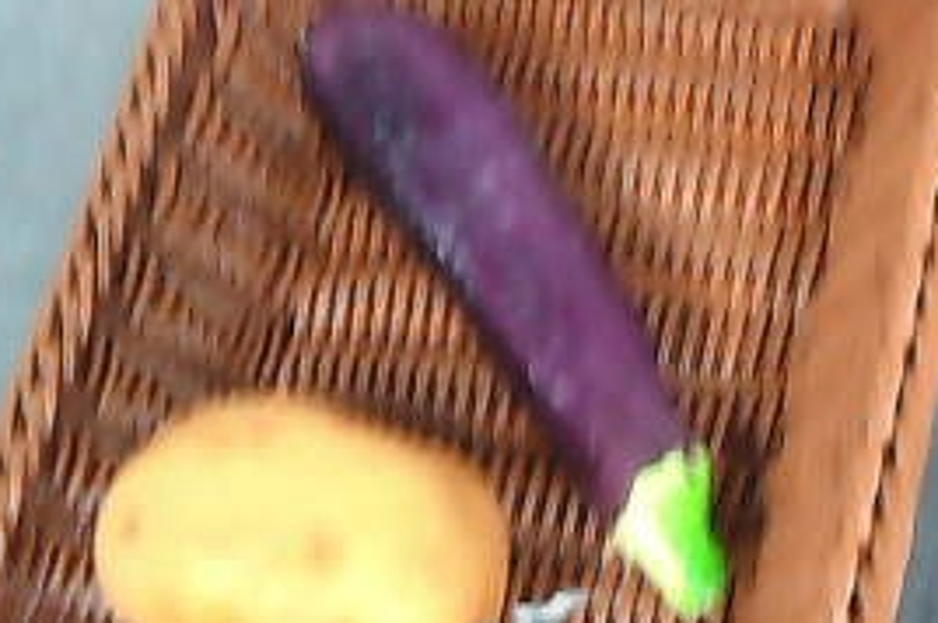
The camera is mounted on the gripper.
Q: In the horizontal range covered by the purple eggplant and the brown potato, is the purple eggplant at the left or right end?
A: Right.
Q: Pulling a string tight with the purple eggplant as the anchor and the brown potato as the far end, which way does it stretch in the image, left or right?
A: Left.
Q: If you read the image row by row starting at the top edge, which of the brown potato or the purple eggplant comes up first?
A: The purple eggplant.
